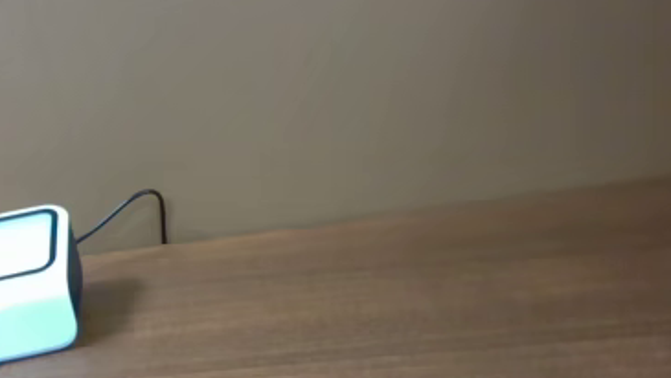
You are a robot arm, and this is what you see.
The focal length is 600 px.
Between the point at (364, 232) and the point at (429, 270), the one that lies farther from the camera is the point at (364, 232).
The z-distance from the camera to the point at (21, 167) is fifty-nine centimetres.
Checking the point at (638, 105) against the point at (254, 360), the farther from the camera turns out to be the point at (638, 105).
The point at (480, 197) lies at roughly sixty-six centimetres from the camera.
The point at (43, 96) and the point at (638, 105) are fifty-eight centimetres apart.
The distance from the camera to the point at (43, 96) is fifty-six centimetres.
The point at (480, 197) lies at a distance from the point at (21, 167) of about forty-eight centimetres.
